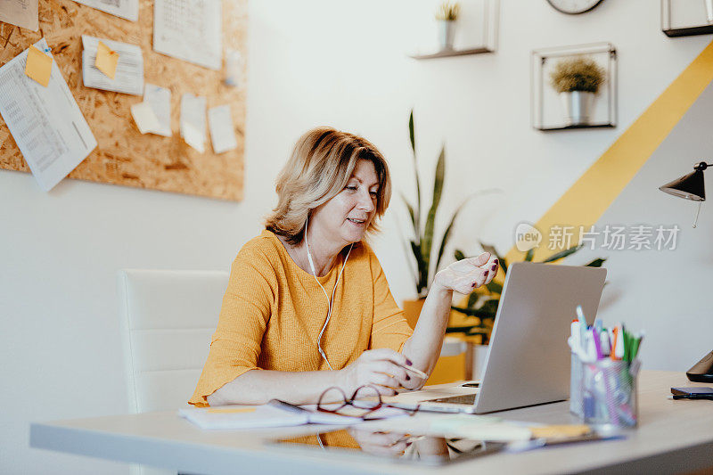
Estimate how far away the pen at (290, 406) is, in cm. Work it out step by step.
Edges: (269, 402), (308, 412)
Actual size across the view ~ 6.8 cm
Apparent size = sqrt((308 - 269)**2 + (412 - 402)**2) = 40 px
Focal length ~ 750 px
Depth = focal length * actual size / apparent size = 750 * 6.8 / 40 = 127.5 cm
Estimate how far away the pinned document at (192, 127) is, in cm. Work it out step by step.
Edges: (193, 94), (193, 148)
Actual size across the view ~ 21.5 cm
Apparent size = 148 - 94 = 54 px
Depth = focal length * actual size / apparent size = 750 * 21.5 / 54 = 298.6 cm
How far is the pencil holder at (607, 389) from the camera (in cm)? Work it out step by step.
Edges: (610, 359), (610, 425)
Actual size across the view ~ 10.4 cm
Apparent size = 425 - 359 = 66 px
Depth = focal length * actual size / apparent size = 750 * 10.4 / 66 = 118.2 cm
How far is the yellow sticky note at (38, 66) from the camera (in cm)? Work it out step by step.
Edges: (31, 45), (46, 87)
Actual size across the view ~ 14.0 cm
Apparent size = sqrt((46 - 31)**2 + (87 - 45)**2) = 45 px
Depth = focal length * actual size / apparent size = 750 * 14.0 / 45 = 233.3 cm
